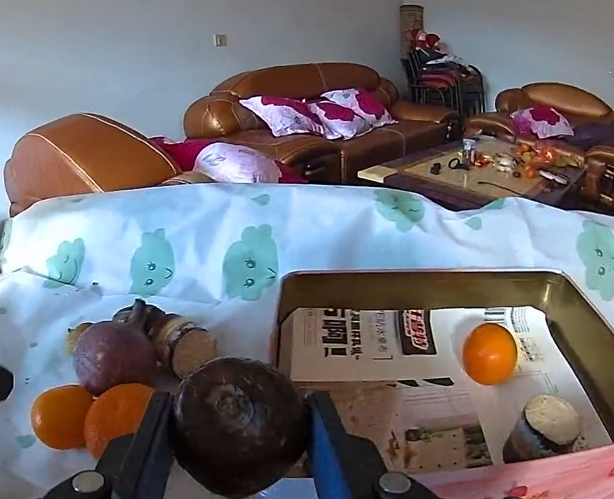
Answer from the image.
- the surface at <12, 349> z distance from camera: 25.4 cm.
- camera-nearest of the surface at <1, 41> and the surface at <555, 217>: The surface at <555, 217>.
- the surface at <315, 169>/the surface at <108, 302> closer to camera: The surface at <108, 302>.
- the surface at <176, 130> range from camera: 261.1 cm.
